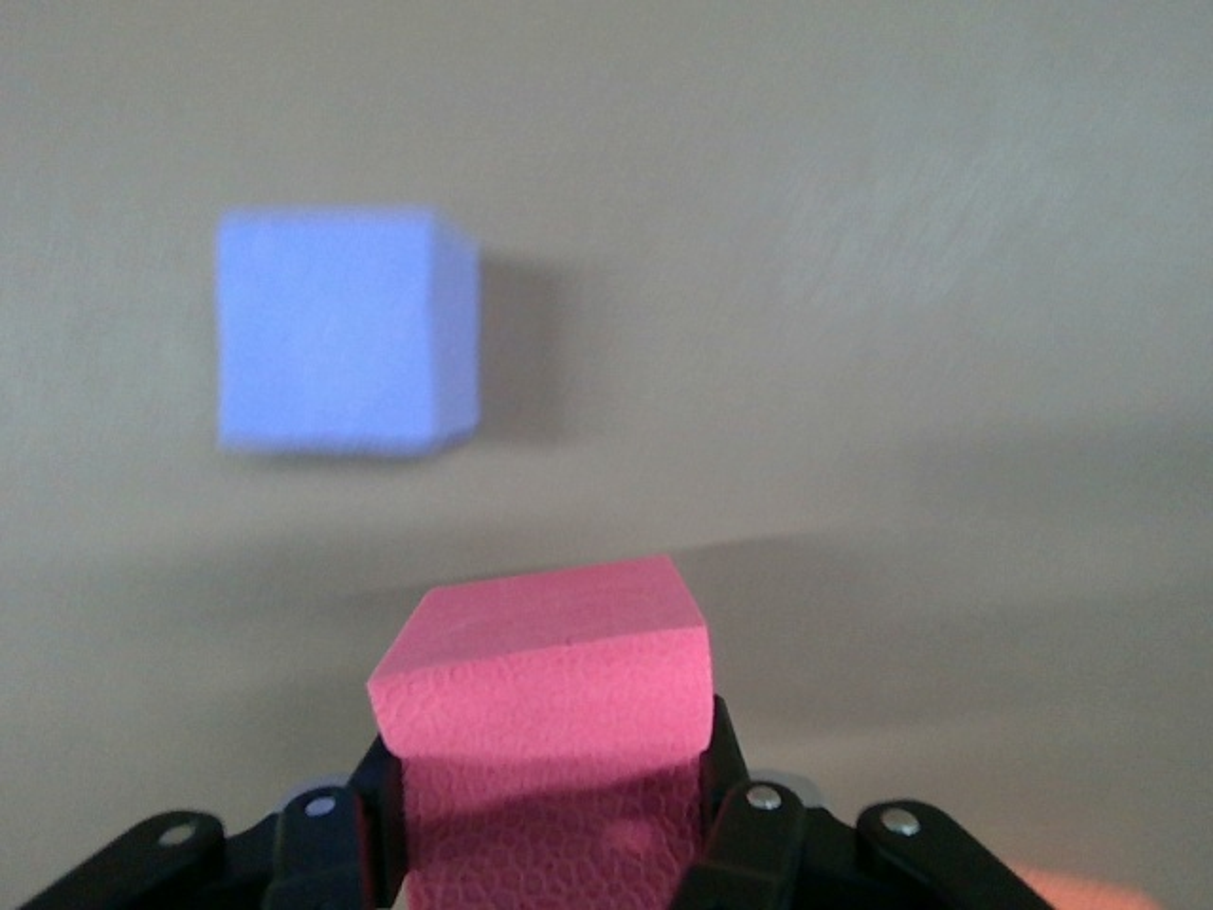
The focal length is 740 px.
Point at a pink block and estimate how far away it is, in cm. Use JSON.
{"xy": [541, 702], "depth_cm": 12.9}
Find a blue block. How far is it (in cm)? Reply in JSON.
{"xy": [347, 304], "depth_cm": 16.9}
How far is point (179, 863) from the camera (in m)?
0.10
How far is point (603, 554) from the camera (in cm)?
25.8
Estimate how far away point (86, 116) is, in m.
0.24
